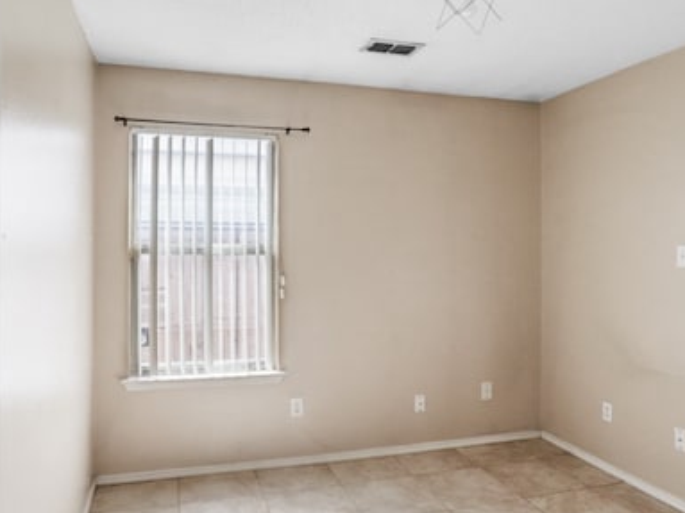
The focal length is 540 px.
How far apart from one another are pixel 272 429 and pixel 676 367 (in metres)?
2.32

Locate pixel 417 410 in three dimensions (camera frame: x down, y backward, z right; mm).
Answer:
(1044, -3703, 505)

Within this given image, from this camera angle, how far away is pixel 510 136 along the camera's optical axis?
393 cm

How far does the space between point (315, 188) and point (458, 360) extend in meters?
1.55

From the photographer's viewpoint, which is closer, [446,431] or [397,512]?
[397,512]

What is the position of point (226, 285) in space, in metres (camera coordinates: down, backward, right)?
(0.18, -3.31, -0.72)

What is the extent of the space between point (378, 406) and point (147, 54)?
2.57 meters

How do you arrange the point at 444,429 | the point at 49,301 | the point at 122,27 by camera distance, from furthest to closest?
the point at 444,429 → the point at 122,27 → the point at 49,301

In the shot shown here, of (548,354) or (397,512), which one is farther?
(548,354)

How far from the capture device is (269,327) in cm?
339

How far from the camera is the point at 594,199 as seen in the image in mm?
3508

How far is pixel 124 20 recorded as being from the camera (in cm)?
252

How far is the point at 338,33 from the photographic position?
2.68m

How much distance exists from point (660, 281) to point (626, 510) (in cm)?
124

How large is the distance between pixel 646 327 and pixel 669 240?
52 centimetres

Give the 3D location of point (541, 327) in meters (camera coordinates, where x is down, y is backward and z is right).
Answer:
(0.52, -4.00, 1.44)

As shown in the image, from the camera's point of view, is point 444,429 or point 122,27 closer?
point 122,27

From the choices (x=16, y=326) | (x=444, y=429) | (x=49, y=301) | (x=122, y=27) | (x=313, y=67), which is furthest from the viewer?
(x=444, y=429)

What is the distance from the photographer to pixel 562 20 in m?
2.56

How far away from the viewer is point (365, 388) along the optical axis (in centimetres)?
358

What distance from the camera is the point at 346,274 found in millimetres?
3542

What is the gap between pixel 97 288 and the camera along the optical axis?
309cm

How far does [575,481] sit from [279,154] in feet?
8.69
